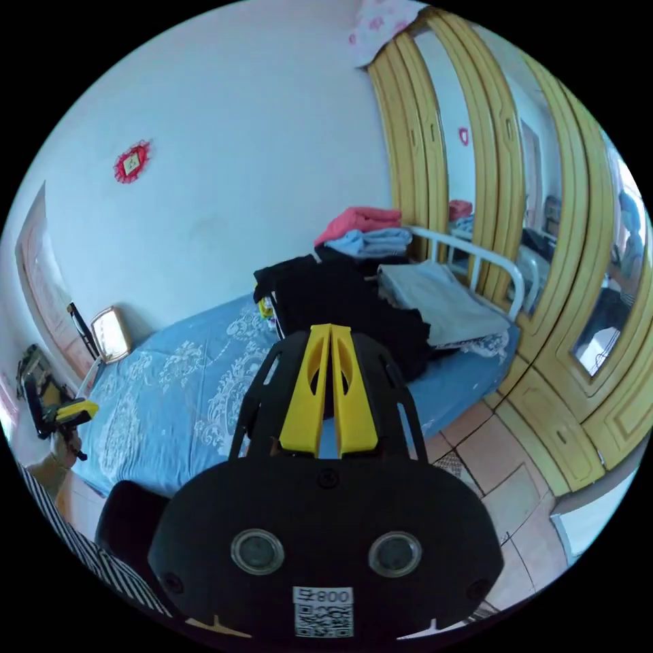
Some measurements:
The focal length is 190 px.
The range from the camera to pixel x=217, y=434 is 0.493m.
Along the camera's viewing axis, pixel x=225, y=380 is 0.675m out.
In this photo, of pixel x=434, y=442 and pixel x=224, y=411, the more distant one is pixel x=434, y=442.
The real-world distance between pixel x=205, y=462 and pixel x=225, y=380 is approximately 0.324m.
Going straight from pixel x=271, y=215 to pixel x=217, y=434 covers 1.143m.
